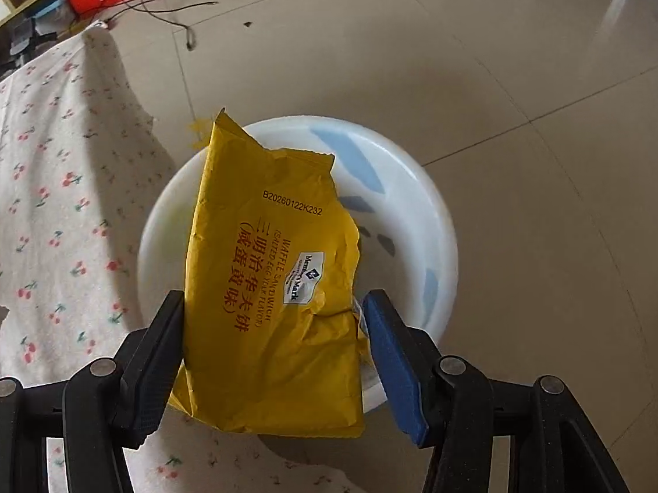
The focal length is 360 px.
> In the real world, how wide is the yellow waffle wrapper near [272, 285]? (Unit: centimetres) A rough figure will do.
6 centimetres or so.
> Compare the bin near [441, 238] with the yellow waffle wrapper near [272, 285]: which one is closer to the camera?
It looks like the yellow waffle wrapper is nearer.
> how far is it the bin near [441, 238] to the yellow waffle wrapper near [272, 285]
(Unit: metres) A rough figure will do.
About 0.11 metres apart.
